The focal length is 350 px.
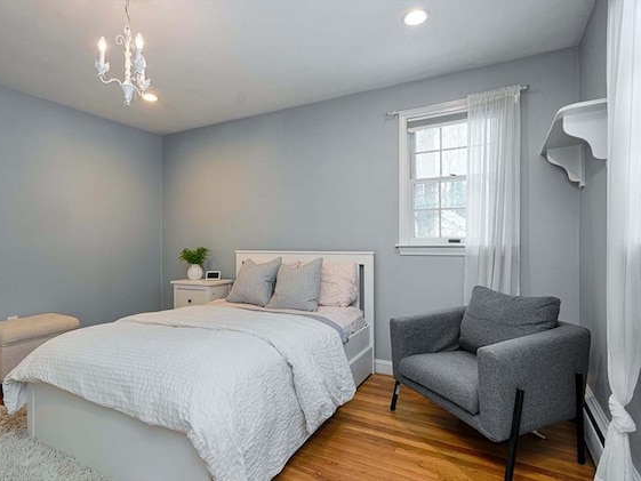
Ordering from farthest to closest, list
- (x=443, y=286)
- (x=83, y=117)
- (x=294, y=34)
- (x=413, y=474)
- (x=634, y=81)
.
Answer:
1. (x=83, y=117)
2. (x=443, y=286)
3. (x=294, y=34)
4. (x=413, y=474)
5. (x=634, y=81)

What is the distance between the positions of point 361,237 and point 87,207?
2904 mm

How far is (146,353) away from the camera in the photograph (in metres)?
1.67

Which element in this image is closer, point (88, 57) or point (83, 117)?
point (88, 57)

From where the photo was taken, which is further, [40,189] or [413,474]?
[40,189]

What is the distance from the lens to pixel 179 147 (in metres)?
4.39

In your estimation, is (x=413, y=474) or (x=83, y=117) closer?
(x=413, y=474)

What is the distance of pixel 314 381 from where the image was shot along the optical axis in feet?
6.35

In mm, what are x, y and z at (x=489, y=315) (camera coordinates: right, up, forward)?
(1071, -478, 2248)

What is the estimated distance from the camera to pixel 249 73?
289 cm

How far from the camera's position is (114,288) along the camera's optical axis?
3927mm

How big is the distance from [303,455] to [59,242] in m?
3.13

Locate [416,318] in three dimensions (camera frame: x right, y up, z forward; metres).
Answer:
(0.65, -0.53, 2.39)

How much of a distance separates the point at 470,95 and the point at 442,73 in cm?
32

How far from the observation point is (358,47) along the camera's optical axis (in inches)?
99.2

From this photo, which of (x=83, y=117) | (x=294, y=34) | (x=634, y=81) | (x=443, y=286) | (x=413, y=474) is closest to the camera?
(x=634, y=81)

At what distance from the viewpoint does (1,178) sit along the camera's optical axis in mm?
2997

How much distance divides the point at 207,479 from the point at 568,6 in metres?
3.14

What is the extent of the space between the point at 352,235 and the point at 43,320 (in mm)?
2819

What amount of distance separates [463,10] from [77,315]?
14.0 ft

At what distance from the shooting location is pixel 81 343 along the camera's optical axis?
1851mm

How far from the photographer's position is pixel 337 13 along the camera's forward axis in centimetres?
214

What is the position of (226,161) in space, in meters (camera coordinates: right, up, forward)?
(-1.09, 0.92, 4.05)
